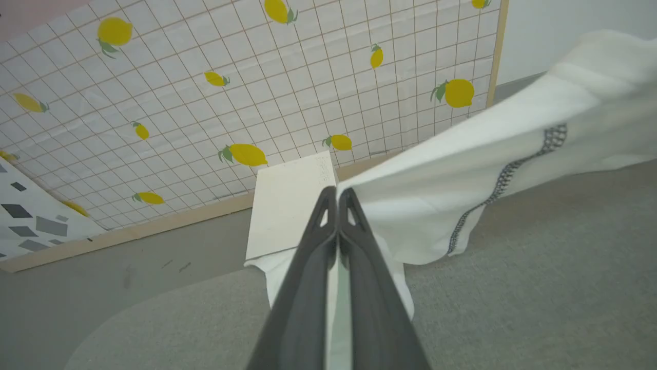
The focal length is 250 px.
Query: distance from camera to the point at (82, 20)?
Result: Around 45.2 centimetres.
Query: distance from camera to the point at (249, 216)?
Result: Around 83.6 centimetres.
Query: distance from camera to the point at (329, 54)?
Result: Around 56.3 centimetres.
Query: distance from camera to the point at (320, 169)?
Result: Around 68.5 centimetres.
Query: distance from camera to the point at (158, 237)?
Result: Around 88.3 centimetres.
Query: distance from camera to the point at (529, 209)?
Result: Around 22.8 centimetres.
